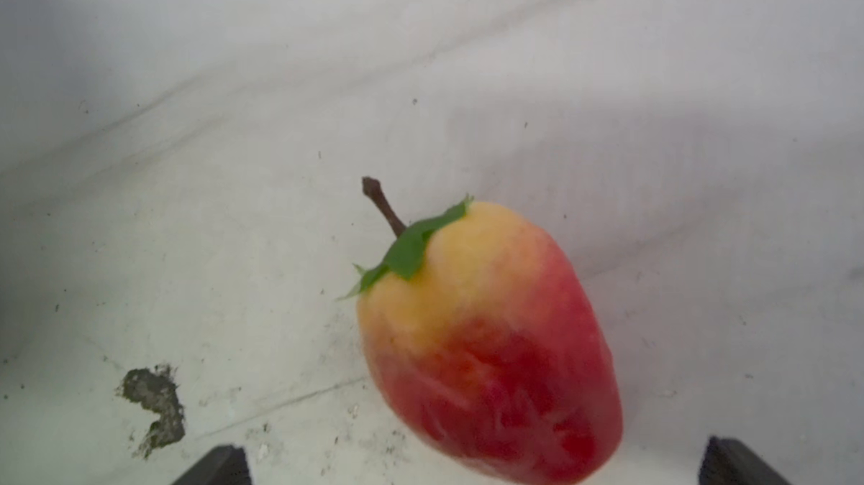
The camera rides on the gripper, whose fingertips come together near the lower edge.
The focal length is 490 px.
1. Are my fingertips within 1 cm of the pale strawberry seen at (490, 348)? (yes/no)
no
